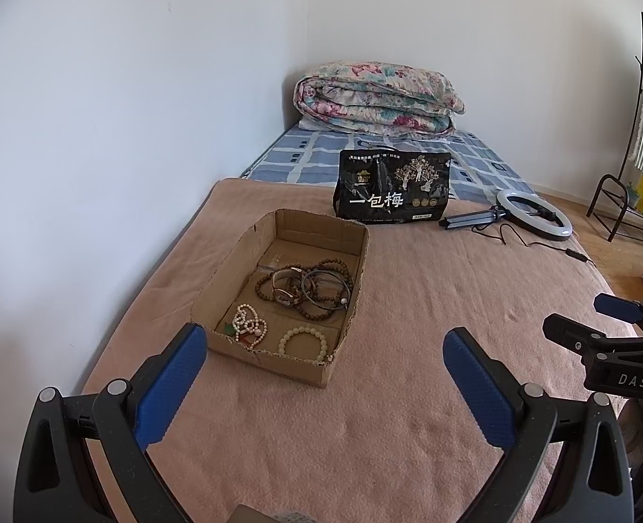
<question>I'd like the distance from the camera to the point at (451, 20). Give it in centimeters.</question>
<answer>approximately 107.4 cm</answer>
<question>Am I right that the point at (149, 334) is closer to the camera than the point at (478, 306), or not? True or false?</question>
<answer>true</answer>
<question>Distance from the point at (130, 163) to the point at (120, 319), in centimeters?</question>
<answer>approximately 24.7 cm</answer>
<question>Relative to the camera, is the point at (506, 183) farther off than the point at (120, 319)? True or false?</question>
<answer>true</answer>
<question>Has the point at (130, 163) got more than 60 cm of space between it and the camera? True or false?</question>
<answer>false</answer>
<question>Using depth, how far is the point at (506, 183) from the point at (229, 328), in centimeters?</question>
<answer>approximately 100.8 cm</answer>
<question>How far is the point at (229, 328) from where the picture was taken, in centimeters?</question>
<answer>approximately 34.8 cm</answer>
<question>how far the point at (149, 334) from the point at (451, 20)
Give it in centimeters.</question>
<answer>approximately 192.1 cm</answer>
